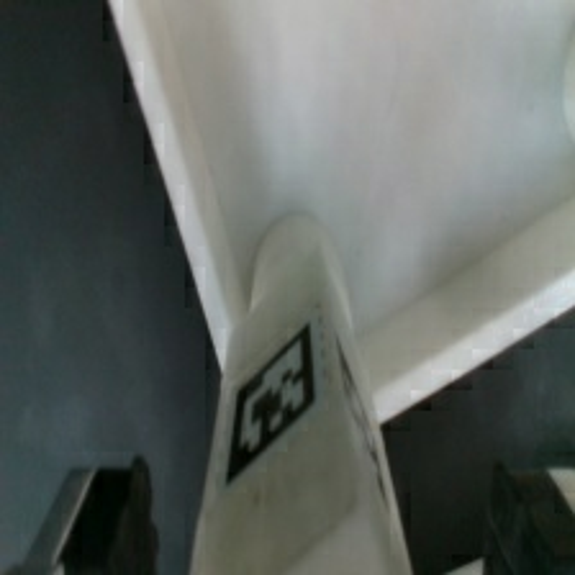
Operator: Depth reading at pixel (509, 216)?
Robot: 147 millimeters
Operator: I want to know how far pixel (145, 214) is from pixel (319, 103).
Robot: 65 millimeters
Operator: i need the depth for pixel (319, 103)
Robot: 137 millimeters
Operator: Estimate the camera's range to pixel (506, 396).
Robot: 164 millimeters
